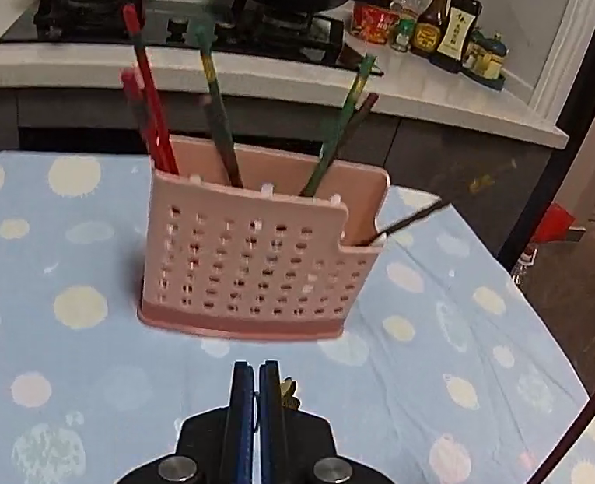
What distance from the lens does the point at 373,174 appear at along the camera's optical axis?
0.392 m

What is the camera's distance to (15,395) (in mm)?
287

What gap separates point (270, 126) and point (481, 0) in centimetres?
98.8

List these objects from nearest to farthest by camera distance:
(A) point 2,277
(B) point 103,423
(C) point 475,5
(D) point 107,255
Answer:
(B) point 103,423 < (A) point 2,277 < (D) point 107,255 < (C) point 475,5

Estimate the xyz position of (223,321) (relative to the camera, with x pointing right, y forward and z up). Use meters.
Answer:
(-0.061, 0.389, -0.066)

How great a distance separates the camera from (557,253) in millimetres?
2328

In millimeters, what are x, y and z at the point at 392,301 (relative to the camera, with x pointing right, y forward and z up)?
(100, 492, -62)

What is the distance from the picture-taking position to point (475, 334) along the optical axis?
19.15 inches

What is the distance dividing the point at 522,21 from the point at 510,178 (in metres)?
0.489

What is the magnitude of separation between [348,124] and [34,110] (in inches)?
23.02

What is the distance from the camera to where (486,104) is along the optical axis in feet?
3.461

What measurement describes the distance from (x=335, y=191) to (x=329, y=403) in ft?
0.573

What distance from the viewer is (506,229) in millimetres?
1274

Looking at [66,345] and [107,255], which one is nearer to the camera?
[66,345]

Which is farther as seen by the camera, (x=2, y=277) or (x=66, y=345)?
(x=2, y=277)

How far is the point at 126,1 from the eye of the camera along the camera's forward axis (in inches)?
35.25

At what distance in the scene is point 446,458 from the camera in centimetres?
35.2

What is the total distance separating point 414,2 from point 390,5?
63.0 centimetres

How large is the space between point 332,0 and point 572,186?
6.183ft

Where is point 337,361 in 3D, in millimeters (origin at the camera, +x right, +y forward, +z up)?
(35, 408, -104)

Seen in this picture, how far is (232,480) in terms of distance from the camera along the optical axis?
0.254 feet

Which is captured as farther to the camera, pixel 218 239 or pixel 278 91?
pixel 278 91

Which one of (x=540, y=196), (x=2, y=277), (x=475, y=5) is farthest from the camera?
(x=540, y=196)
